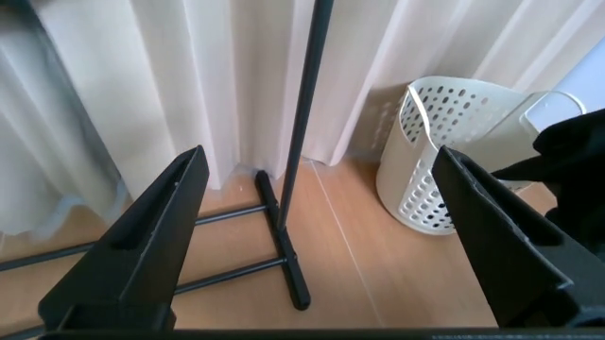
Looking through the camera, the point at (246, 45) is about 0.633 metres away.
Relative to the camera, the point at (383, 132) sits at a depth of 1.008 metres.
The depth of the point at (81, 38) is 0.480 metres.
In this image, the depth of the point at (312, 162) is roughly 1.052 metres.
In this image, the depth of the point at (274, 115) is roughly 0.751 metres.
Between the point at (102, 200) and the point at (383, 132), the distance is 0.827 metres.
